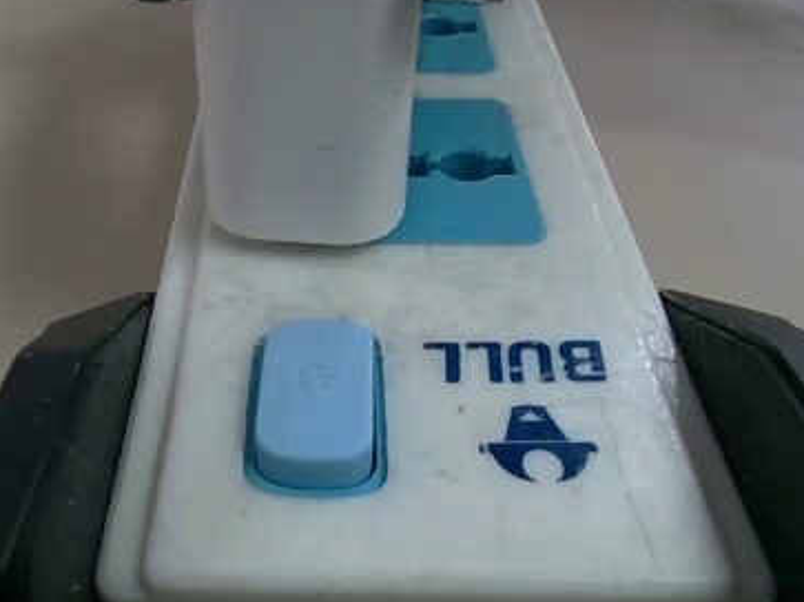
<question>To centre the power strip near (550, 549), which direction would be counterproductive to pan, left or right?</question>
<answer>Left.</answer>
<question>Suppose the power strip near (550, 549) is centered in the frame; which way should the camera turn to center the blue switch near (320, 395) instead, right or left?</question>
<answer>Left.</answer>
